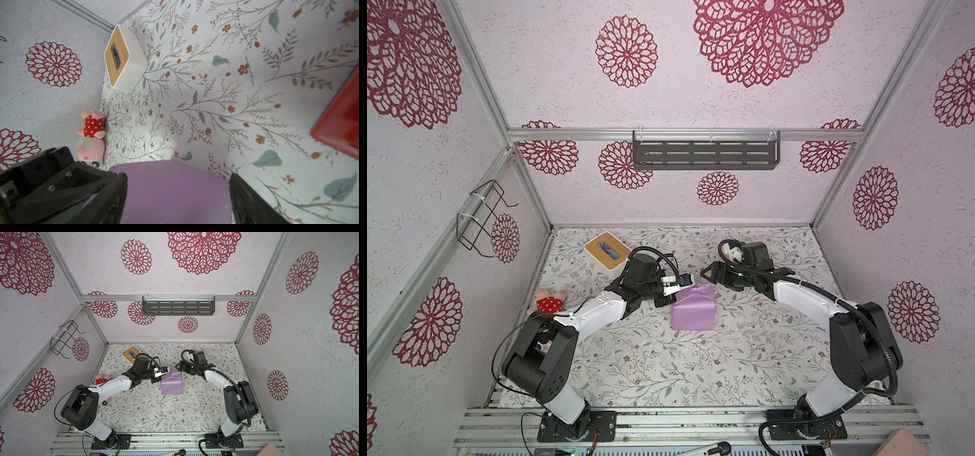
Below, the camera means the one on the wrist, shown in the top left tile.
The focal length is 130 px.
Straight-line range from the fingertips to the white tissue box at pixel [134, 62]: 31.8 centimeters.
